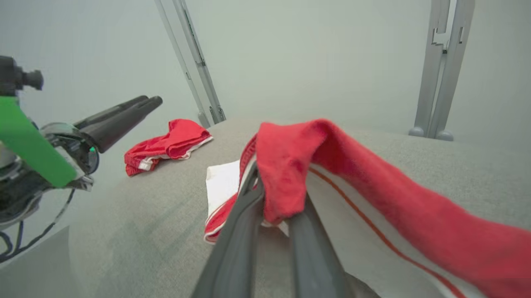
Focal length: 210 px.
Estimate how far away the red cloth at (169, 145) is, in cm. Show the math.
True size ≈ 19.1 cm
Opposite edges: (128, 175), (199, 125)
Size in the image = √((199 − 128)² + (175 − 125)²) = 87 px
Depth = focal length × true size / size in the image = 210 × 19.1 / 87 = 46.1 cm
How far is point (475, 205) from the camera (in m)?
0.21
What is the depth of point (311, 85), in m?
0.75
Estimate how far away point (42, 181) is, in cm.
16.8
